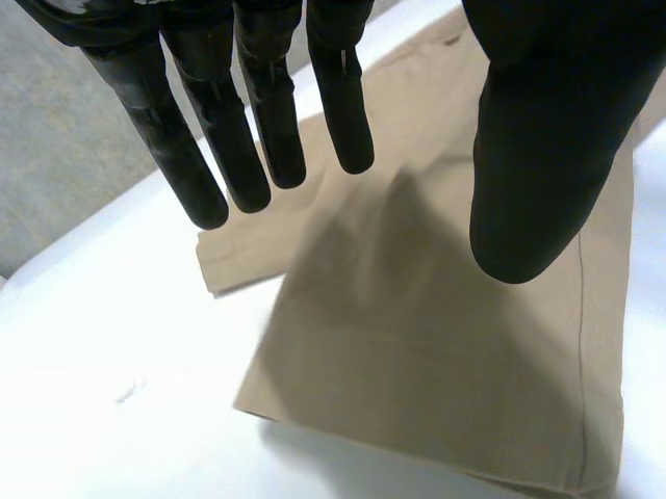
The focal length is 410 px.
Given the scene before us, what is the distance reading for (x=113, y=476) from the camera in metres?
0.225

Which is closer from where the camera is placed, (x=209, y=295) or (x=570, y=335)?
(x=570, y=335)

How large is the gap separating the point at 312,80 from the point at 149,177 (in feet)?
1.123

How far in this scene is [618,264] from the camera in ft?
0.558

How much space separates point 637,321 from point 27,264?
2.839ft

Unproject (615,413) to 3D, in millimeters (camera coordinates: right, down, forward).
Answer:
(94, 54, 135)

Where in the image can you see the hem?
(414,445)

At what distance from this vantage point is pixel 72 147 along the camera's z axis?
69.2 centimetres

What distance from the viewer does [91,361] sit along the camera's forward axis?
33.2 cm

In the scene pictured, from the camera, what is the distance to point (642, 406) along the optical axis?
135mm

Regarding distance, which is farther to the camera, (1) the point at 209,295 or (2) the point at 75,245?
(2) the point at 75,245

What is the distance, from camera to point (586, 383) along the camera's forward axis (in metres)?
0.142

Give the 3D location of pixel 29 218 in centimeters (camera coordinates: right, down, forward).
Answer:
(-53.2, -6.0, 70.8)

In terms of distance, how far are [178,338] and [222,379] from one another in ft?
0.236

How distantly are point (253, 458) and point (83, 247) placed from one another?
1.768 ft

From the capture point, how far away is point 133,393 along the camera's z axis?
0.894 feet

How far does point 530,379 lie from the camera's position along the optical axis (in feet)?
0.490

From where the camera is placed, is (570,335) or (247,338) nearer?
(570,335)
